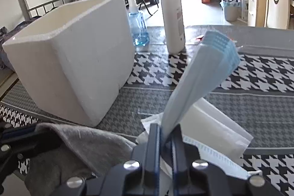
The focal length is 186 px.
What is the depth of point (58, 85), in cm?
22.7
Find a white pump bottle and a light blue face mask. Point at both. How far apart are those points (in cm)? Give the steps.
White pump bottle: at (173, 17), depth ≈ 37.1 cm
Light blue face mask: at (201, 75), depth ≈ 11.5 cm
Offset in the image plane ≈ 12.8 cm
Depth offset = 37.1 − 11.5 = 25.6 cm
Distance = √(offset in the image plane² + depth offset²) = √(12.8² + 25.6²) = 28.6 cm
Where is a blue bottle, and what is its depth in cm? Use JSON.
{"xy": [139, 26], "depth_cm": 45.3}
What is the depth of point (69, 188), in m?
0.061
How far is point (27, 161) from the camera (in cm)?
22.8
